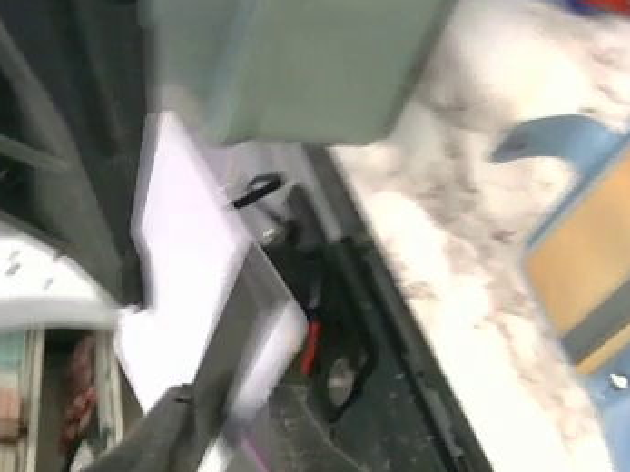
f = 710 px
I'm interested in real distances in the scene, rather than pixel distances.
How far apart, point to point, are the spot at (520, 309) and the spot at (302, 256)?
21.4 cm.
How far apart, point to point, are the spot at (6, 202) and the spot at (193, 322)?
9.0 cm.
How far apart, point to point, are the spot at (251, 29) and the spot at (398, 140)?
12.6 cm.
